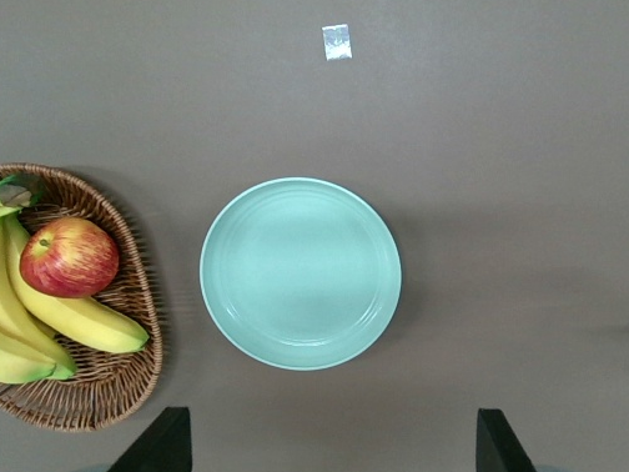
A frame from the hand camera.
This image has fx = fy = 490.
Which direction, right or left, would a robot push the mint-green plate at pixel (302, 265) to get it to the basket at pixel (110, 386)?
left

To get the basket at pixel (110, 386) onto the mint-green plate at pixel (302, 265), is the required image direction down or up?
up

